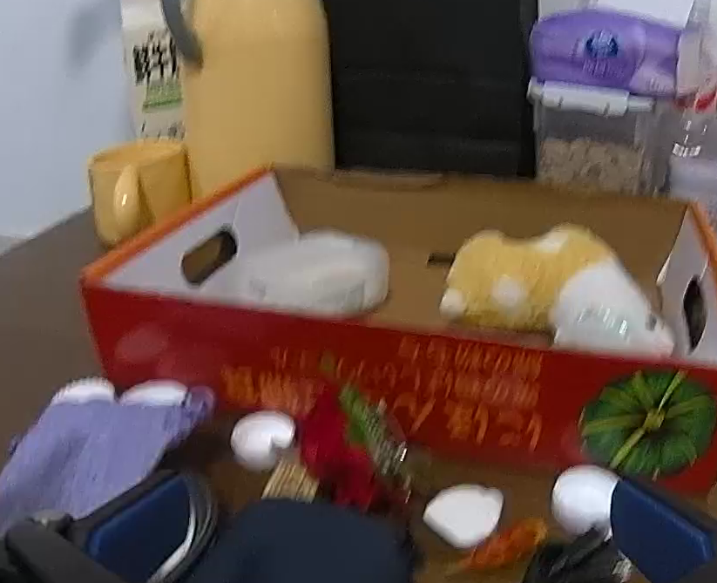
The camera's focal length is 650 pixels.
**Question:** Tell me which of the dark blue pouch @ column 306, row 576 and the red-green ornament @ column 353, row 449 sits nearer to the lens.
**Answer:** The dark blue pouch

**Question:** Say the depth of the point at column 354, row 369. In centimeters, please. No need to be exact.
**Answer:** 28 centimeters

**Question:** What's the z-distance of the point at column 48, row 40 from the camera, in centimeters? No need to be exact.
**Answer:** 91 centimeters

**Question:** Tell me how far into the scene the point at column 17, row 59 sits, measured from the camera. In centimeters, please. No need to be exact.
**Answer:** 95 centimeters

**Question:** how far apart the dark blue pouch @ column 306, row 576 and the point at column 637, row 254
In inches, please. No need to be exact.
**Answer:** 14 inches

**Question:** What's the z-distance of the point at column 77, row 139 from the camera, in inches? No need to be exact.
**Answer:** 38 inches

